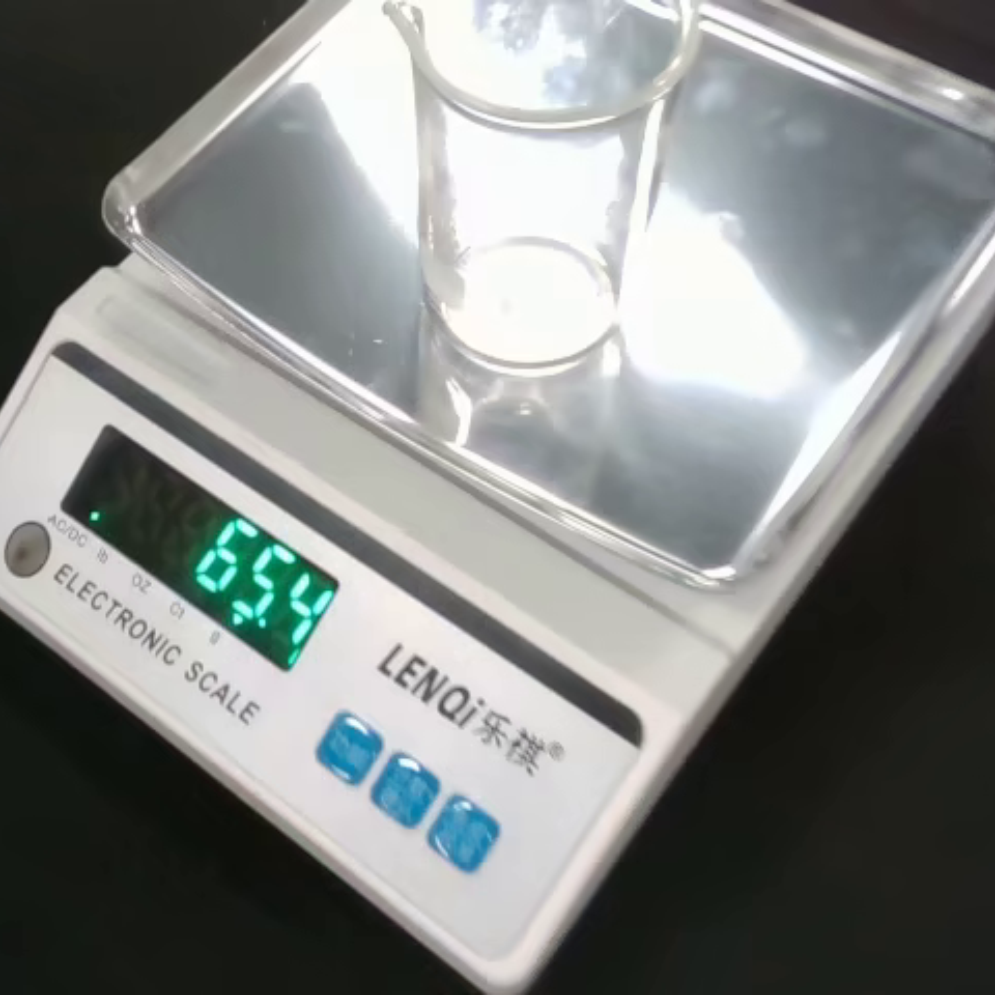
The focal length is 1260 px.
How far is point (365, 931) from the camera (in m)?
0.302
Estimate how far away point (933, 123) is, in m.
0.319
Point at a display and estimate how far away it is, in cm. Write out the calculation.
Position in the image: (185, 537)
Opposite edges: (170, 588), (227, 506)
Size in the image = √((227 − 170)² + (588 − 506)²) = 100 px
Actual size ≈ 2.5 cm
Distance = focal length × actual size / size in the image = 1260 × 2.5 / 100 = 31.5 cm
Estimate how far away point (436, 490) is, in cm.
29.5
